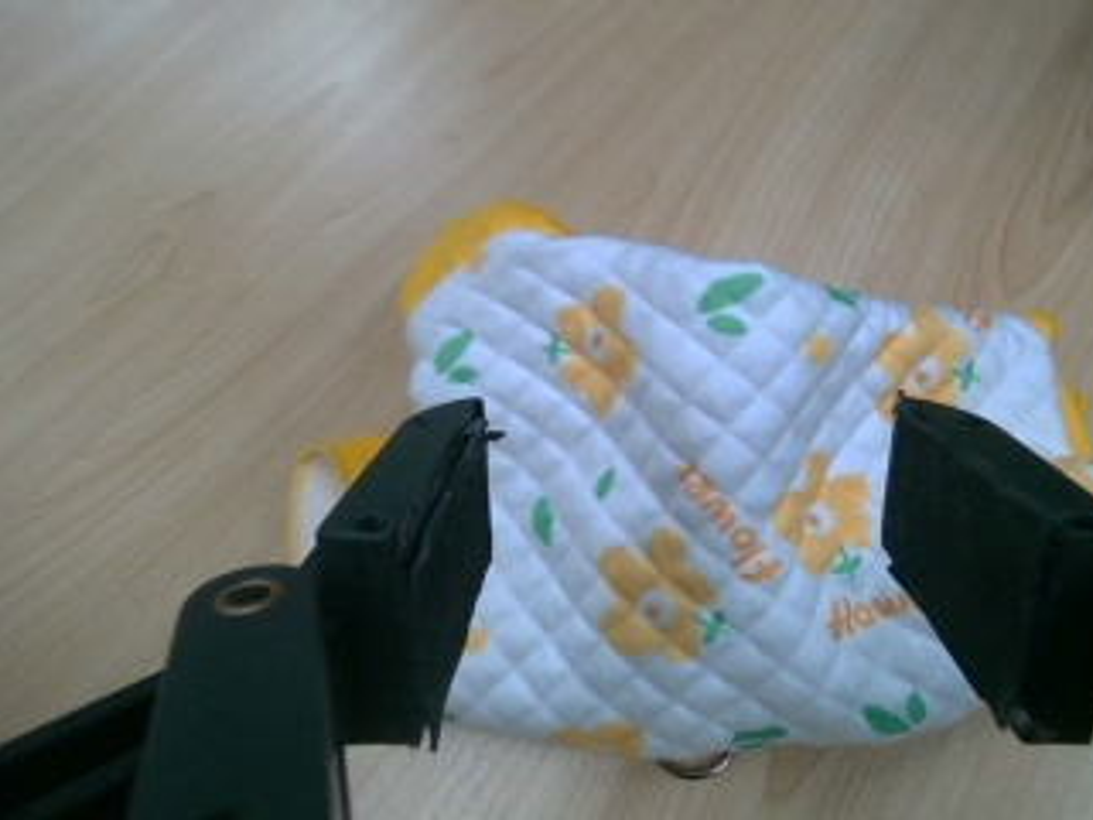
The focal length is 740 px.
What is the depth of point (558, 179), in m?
0.284
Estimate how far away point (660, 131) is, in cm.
29.3
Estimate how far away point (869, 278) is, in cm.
25.9
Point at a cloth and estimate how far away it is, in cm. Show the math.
Position in the image: (708, 514)
Endpoints: (680, 765), (781, 273)
Span in pixels = √((781 − 680)² + (765 − 273)²) = 502 px
Physical span ≈ 11.8 cm
Depth = focal length × physical span ÷ span in pixels = 740 × 11.8 ÷ 502 = 17.4 cm
